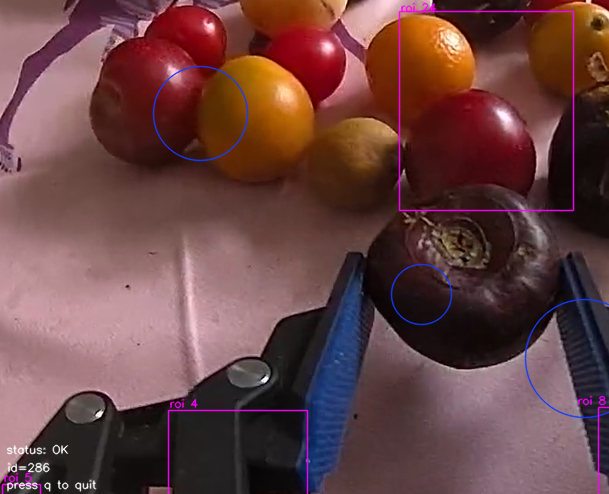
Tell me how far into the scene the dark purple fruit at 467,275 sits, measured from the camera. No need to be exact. 11 cm
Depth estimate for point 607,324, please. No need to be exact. 8 cm
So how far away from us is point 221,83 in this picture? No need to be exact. 16 cm
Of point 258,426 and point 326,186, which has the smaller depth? point 258,426
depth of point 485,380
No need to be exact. 13 cm
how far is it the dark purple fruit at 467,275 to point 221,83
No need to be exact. 10 cm
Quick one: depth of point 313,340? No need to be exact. 9 cm
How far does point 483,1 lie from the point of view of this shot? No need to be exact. 19 cm
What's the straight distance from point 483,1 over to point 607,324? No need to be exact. 15 cm
